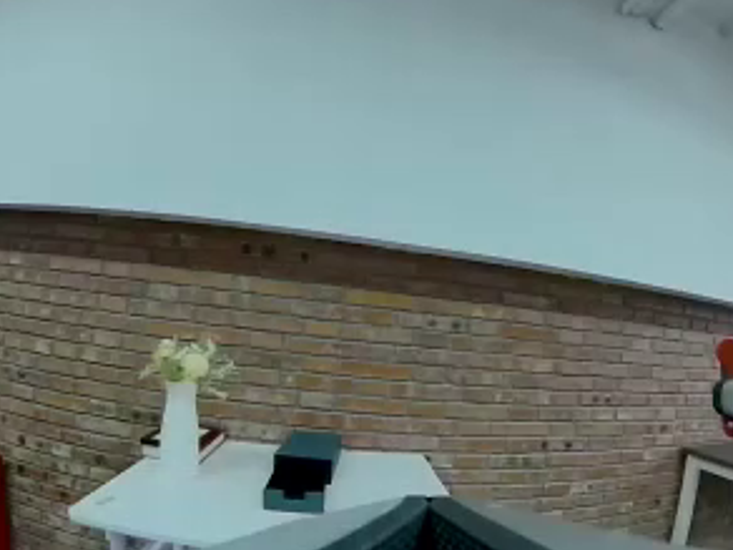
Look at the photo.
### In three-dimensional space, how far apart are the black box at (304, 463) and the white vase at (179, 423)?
About 317 mm.

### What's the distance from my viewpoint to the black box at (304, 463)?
About 895 mm.

